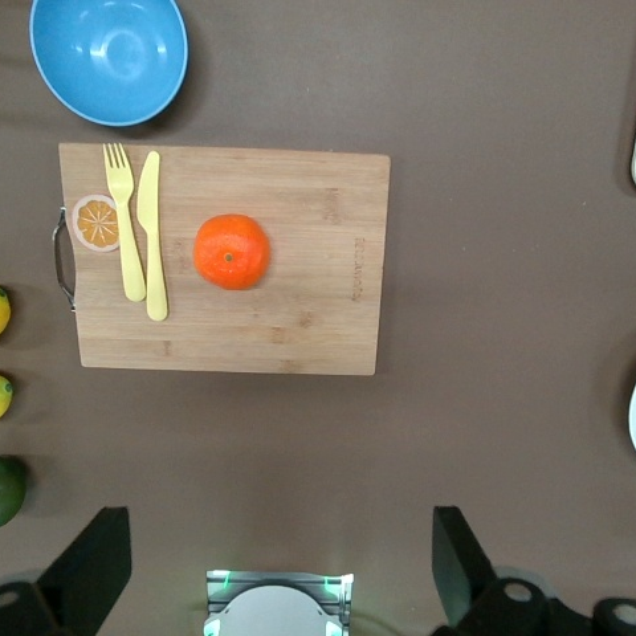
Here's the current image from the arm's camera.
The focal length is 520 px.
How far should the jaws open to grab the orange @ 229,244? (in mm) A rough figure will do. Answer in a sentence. My estimate is 72 mm.
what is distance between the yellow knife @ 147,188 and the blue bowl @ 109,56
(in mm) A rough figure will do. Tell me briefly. Looks like 125 mm.
